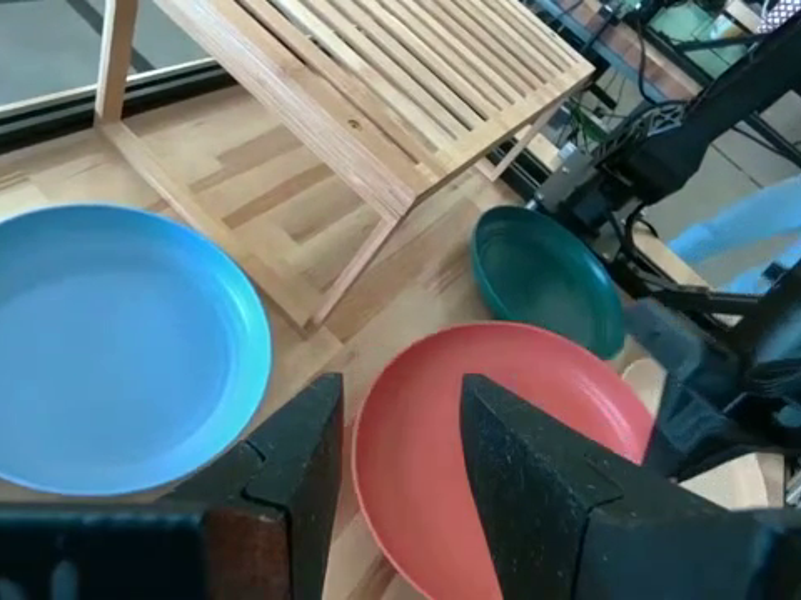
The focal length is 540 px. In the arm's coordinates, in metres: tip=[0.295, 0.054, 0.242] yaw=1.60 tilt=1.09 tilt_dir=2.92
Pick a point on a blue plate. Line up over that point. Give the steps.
Blue plate: pixel (92, 339)
Where the gripper would land: below the image
Offset right in the image ≈ -0.086 m
Offset up in the image ≈ 0.149 m
Image right, in the arm's axes = (cos(yaw), sin(yaw)) = (cos(1.60), sin(1.60)) = (-0.029, 1.000)
Image up, in the arm's axes = (-sin(yaw), cos(yaw)) = (-1.000, -0.029)
Move = offset right × image right + offset up × image up = -0.086 × (-0.029, 1.000) + 0.149 × (-1.000, -0.029) = (-0.147, -0.090) m
Goal = tip + move = (0.295, 0.054) + (-0.147, -0.090) = (0.148, -0.036) m
Length of the move = √((-0.147)² + (-0.090)²) = 0.172 m
Lined up already (within 0.02 m)? 0.172 ≥ 0.02, so no
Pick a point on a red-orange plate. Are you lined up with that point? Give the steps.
Red-orange plate: pixel (411, 480)
Where the gripper would land: below the image
Offset right in the image ≈ 0.140 m
Offset up in the image ≈ 0.089 m
Image right, in the arm's axes = (cos(yaw), sin(yaw)) = (cos(1.60), sin(1.60)) = (-0.029, 1.000)
Image up, in the arm's axes = (-sin(yaw), cos(yaw)) = (-1.000, -0.029)
Move = offset right × image right + offset up × image up = 0.140 × (-0.029, 1.000) + 0.089 × (-1.000, -0.029) = (-0.093, 0.137) m
Goal = tip + move = (0.295, 0.054) + (-0.093, 0.137) = (0.202, 0.191) m
Length of the move = √((-0.093)² + 0.137²) = 0.166 m
Lined up (within 0.02 m)? 0.166 ≥ 0.02, so no
